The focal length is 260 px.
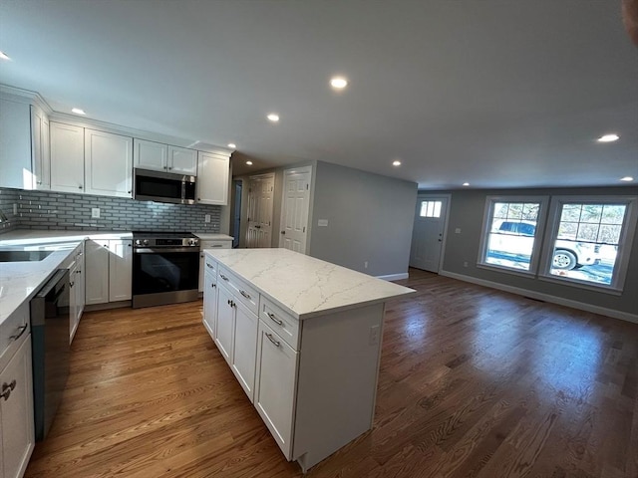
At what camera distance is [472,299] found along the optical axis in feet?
16.4

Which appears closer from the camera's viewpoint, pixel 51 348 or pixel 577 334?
pixel 51 348

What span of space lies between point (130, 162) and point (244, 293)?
109 inches

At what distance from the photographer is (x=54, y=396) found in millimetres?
1557

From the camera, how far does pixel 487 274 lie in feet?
20.4

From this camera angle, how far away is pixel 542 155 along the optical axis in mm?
3088

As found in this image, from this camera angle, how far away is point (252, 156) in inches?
180

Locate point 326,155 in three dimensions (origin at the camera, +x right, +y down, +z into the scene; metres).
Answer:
(0.11, -1.27, 4.05)

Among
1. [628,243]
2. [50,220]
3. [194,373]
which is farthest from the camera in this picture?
[628,243]

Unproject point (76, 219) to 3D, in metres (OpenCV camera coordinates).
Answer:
(-3.05, -0.24, 3.33)

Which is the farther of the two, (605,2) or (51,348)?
(51,348)

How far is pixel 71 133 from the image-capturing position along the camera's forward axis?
3029mm

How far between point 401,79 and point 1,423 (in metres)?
2.55

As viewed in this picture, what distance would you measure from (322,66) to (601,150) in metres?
3.15

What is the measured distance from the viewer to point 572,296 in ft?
16.7

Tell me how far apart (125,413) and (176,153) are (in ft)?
10.2

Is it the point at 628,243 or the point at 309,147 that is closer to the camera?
the point at 309,147

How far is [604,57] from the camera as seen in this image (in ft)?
4.33

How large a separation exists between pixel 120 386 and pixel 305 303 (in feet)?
5.59

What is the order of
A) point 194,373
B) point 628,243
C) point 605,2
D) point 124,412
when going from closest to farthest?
point 605,2 → point 124,412 → point 194,373 → point 628,243

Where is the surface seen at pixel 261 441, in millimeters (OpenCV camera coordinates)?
(-348, 1230, 1605)

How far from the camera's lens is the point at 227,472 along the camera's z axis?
1.40 meters

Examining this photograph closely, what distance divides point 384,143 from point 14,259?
3.63m
